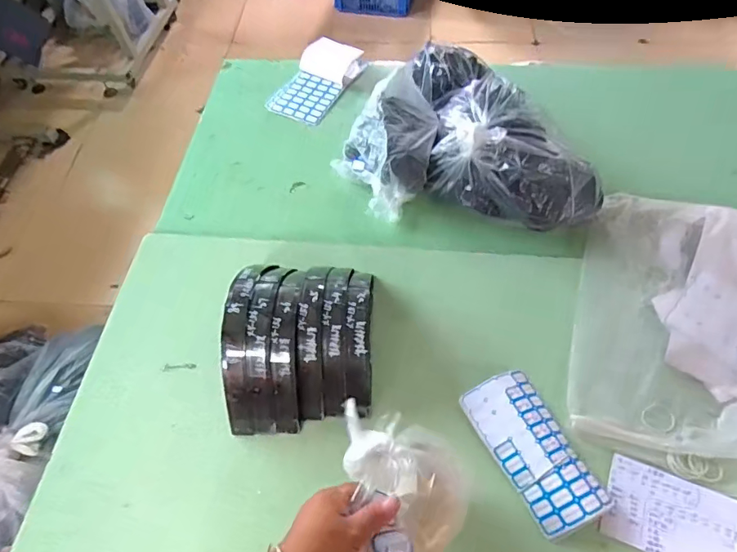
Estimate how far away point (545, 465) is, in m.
0.631
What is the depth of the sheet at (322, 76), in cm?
107.7
